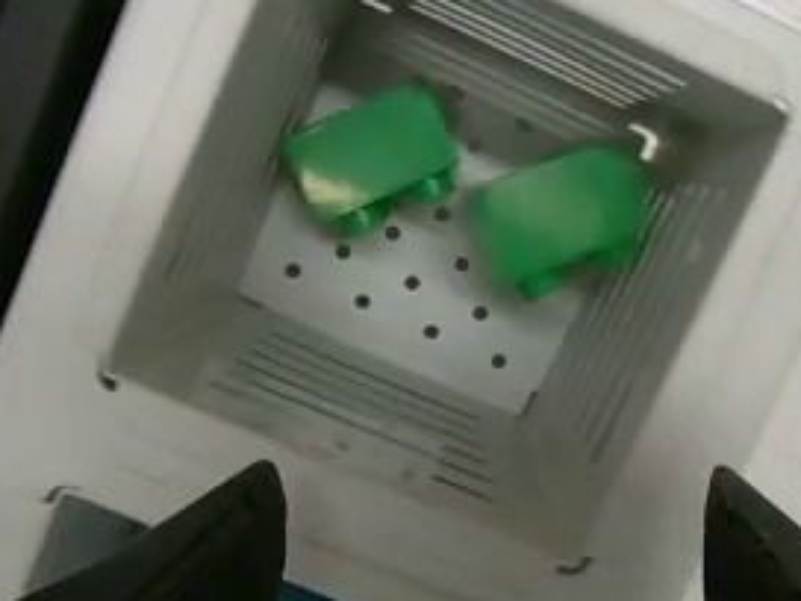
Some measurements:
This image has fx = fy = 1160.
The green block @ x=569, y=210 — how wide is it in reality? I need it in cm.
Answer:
2.2
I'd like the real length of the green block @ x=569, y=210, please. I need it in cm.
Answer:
3.7
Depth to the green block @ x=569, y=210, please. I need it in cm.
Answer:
24.5
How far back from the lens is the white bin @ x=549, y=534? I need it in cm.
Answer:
18.1
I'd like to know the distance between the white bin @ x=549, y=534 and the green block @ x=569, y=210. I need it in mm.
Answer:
87
